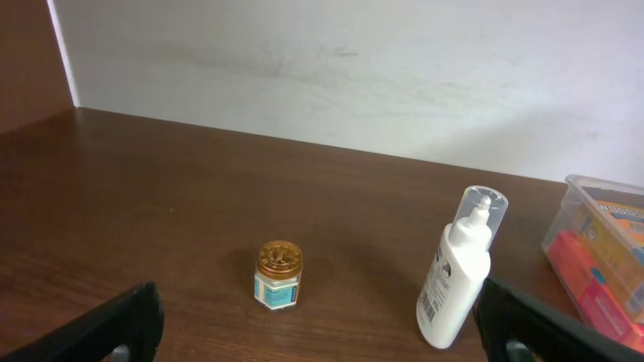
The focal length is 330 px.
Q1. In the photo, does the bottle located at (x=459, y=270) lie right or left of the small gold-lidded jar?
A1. Right.

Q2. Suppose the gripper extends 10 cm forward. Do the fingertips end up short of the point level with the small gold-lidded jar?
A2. Yes.

